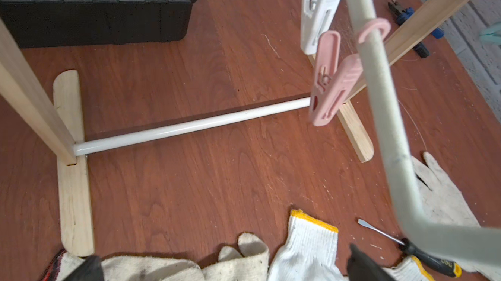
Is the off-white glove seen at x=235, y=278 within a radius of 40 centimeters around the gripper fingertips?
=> yep
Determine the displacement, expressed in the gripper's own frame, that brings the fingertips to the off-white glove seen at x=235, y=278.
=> 0.8 centimeters right, 19.9 centimeters down, 12.2 centimeters forward
